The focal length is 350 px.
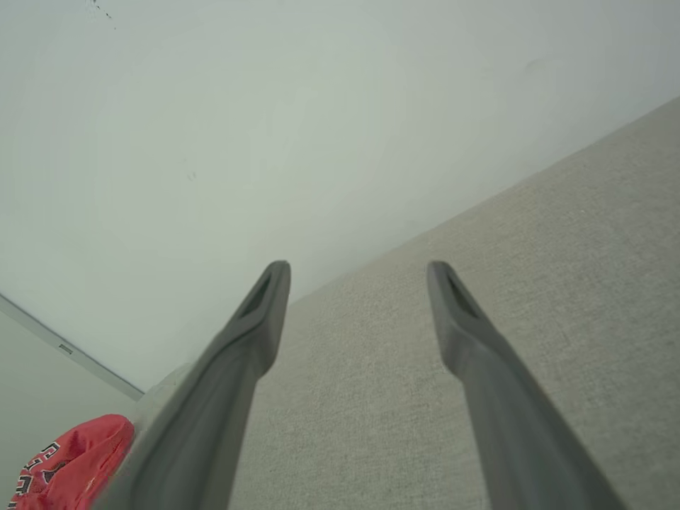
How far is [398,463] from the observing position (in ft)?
0.734

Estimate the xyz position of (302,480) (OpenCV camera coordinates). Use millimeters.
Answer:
(-29, 172, 264)

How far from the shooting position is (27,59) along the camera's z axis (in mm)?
559

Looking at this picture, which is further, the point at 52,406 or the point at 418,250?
the point at 52,406

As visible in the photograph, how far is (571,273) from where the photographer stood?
24.4 cm

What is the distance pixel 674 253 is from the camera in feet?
0.670

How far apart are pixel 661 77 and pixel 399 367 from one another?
0.543 m

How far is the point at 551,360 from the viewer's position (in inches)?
8.16

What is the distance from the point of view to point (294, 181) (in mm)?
608

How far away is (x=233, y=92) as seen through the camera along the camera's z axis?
543 millimetres

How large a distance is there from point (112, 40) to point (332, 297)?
1.692 feet

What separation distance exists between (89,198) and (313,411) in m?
0.659

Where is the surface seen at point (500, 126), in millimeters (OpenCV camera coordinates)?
(242, -195, 508)

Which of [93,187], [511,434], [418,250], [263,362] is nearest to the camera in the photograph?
[511,434]

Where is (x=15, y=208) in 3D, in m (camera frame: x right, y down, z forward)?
(-0.692, -0.099, 0.739)

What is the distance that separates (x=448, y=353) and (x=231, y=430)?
51mm

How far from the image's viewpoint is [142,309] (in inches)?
33.50

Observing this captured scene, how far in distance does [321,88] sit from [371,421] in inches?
18.13

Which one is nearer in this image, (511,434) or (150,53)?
(511,434)

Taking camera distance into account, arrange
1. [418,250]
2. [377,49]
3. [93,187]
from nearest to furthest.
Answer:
[418,250], [377,49], [93,187]

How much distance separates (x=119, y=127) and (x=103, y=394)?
0.777 meters

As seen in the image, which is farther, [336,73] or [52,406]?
[52,406]

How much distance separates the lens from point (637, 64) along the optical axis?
1.425 ft
